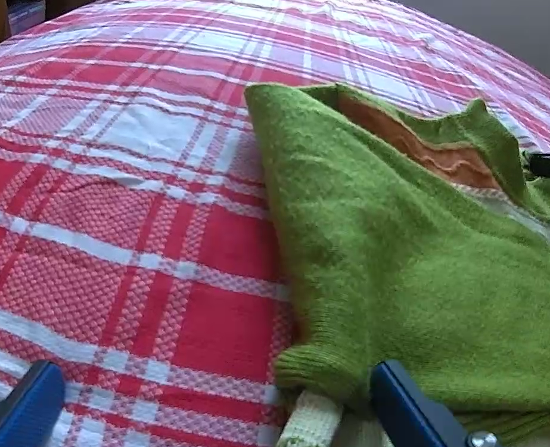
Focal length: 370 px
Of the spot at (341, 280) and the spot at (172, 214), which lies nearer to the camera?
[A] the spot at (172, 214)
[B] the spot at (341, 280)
B
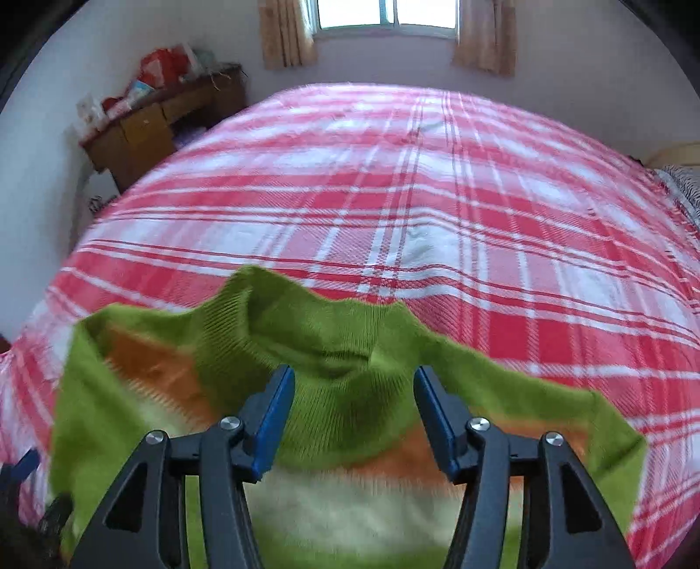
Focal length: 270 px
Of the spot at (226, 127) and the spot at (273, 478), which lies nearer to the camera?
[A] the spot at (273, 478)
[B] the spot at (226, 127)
A
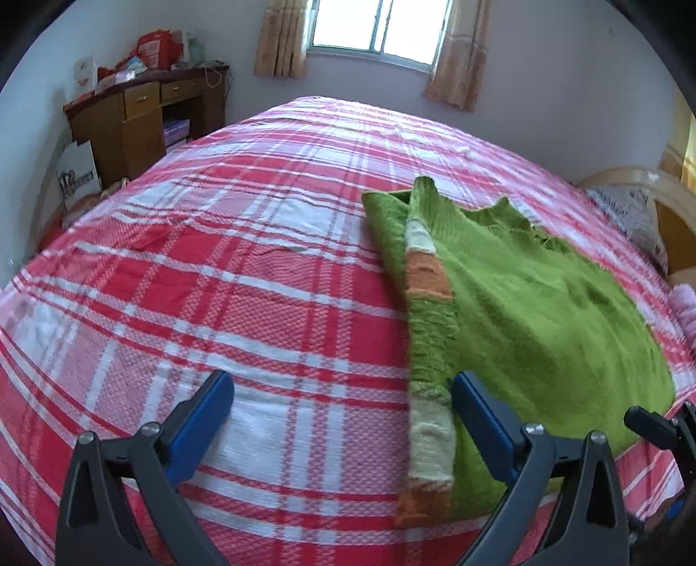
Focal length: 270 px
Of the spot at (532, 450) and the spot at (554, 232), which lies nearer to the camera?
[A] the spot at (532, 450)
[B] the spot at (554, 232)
A
